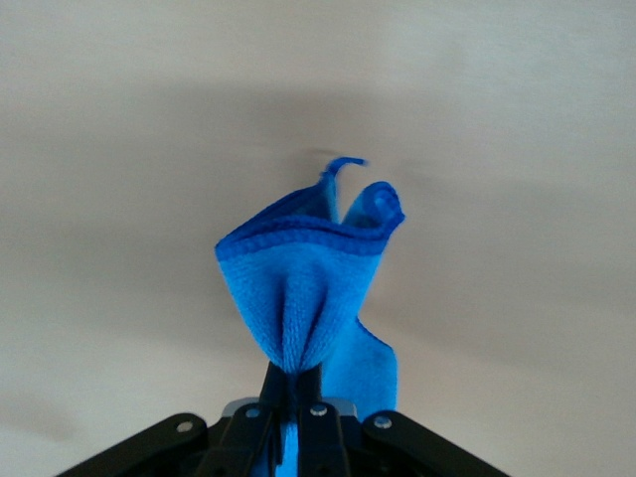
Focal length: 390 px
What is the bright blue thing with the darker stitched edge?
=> It looks like a small cloth or towel.
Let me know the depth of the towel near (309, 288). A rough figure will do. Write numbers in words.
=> fourteen centimetres
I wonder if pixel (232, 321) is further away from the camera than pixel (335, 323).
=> yep
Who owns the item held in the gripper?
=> The photo can't show who owns it, so I can't tell.
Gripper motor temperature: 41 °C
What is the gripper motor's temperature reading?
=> The gripper motor temperature reads 41 °C.
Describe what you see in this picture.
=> A black gripper is pinching a bunched-up blue cloth in front of a plain, pale surface with soft shadows on it.
